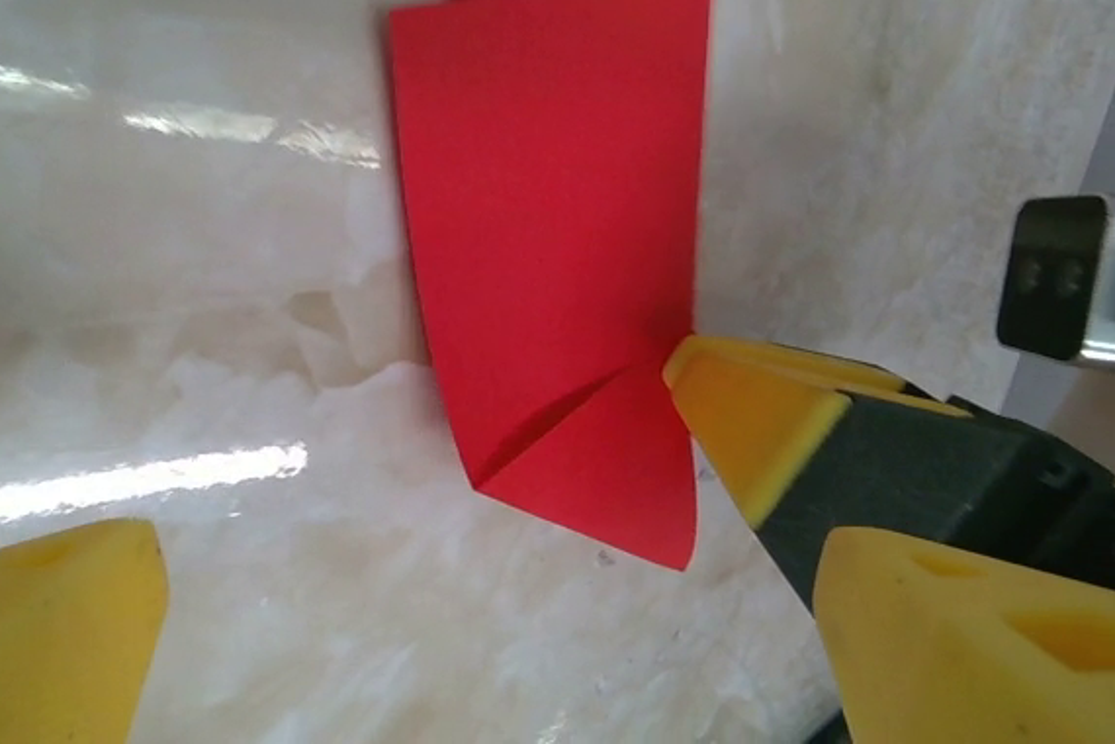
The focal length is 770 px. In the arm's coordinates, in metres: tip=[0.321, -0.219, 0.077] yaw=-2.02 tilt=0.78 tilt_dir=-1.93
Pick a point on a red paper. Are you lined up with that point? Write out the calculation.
Red paper: pixel (548, 106)
Going straight down, the gripper lands at: (239, 373)
Offset right in the picture: about 0.073 m
Offset up in the picture: about 0.040 m
Picture right, in the arm's axes = (cos(yaw), sin(yaw)) = (cos(-2.02), sin(-2.02)) = (-0.434, -0.901)
Picture up, in the arm's axes = (-sin(yaw), cos(yaw)) = (0.901, -0.434)
Move = offset right * picture right + offset up * picture up = 0.073 * (-0.434, -0.901) + 0.040 * (0.901, -0.434) = (0.004, -0.083) m
New position = tip + move = (0.321, -0.219) + (0.004, -0.083) = (0.325, -0.302) m
Distance to move = sqrt(0.004^2 + (-0.083)^2) = 0.083 m
Lined up (within 0.02 m)? 0.083 >= 0.02, so no
